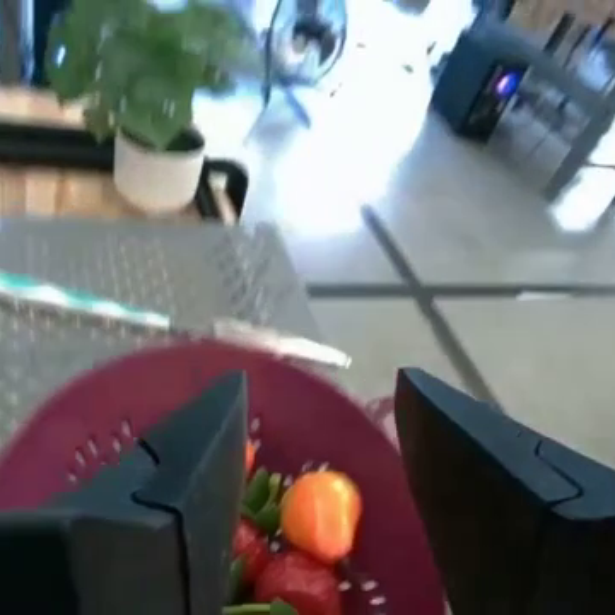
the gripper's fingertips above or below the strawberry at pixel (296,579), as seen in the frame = above
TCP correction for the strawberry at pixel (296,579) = 5 mm to the left, 104 mm down
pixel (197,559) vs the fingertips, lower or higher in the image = lower
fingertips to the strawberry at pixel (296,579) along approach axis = 54 mm
